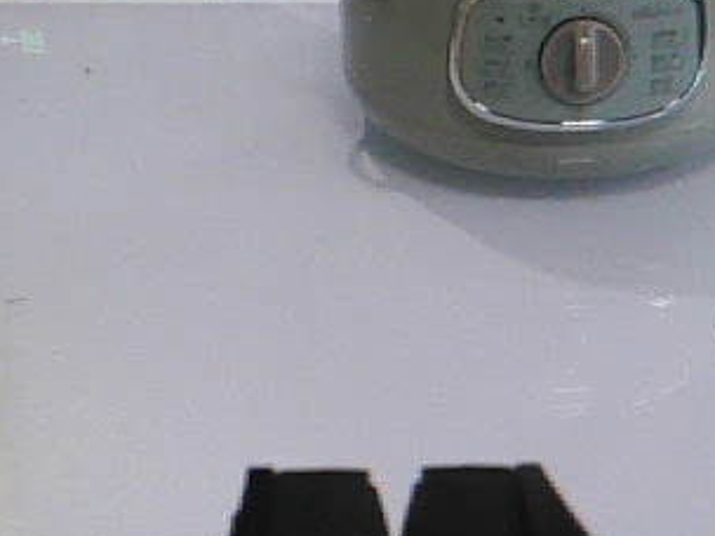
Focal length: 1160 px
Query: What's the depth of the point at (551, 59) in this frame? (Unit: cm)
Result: About 53.9 cm.
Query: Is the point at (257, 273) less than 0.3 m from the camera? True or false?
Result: False.
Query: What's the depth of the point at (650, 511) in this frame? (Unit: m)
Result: About 0.415 m.
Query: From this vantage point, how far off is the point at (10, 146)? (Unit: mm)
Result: About 686 mm.
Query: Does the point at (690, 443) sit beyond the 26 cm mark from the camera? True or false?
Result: True.
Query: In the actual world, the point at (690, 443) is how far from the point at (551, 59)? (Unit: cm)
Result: About 19.4 cm.
